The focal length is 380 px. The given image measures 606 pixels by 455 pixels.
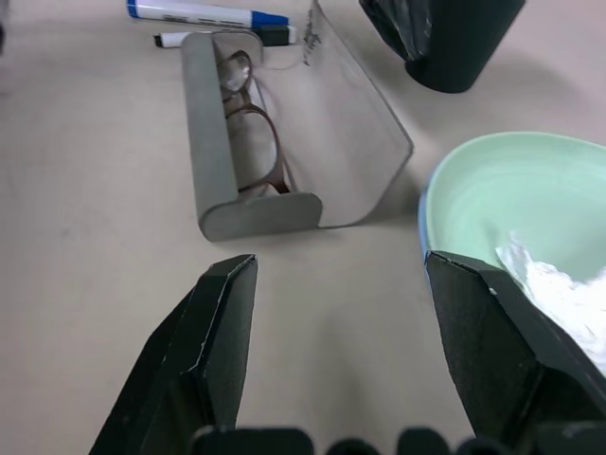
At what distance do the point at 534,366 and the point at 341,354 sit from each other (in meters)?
0.096

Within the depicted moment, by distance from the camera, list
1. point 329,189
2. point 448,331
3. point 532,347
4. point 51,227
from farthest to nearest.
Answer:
point 329,189 → point 51,227 → point 448,331 → point 532,347

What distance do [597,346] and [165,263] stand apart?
188 millimetres

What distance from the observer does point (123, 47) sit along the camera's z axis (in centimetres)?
25.9

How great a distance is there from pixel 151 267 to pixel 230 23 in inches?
9.02

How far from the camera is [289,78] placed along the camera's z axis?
0.270m

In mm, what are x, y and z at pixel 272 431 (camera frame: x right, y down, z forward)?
(-4, 29, 53)

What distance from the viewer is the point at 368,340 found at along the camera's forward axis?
0.507 feet

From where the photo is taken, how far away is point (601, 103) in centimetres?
28.9

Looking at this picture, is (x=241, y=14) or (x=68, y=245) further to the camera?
(x=241, y=14)

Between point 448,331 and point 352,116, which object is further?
point 352,116

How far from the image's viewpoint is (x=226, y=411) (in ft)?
0.234

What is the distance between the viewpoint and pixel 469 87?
0.278 metres

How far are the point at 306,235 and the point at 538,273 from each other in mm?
113

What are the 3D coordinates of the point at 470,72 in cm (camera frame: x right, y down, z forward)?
(12.4, -11.4, 26.7)

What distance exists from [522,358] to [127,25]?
0.327m

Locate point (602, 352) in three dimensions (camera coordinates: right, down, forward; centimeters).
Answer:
(12.4, 5.1, 15.0)

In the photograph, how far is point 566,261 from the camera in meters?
0.187

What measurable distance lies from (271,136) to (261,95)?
0.145 feet

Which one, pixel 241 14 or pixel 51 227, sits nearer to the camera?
pixel 51 227

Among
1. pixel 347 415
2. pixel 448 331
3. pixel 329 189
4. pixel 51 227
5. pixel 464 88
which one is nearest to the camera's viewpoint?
pixel 448 331

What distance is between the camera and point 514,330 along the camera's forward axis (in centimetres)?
6.4

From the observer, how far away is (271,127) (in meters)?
0.235
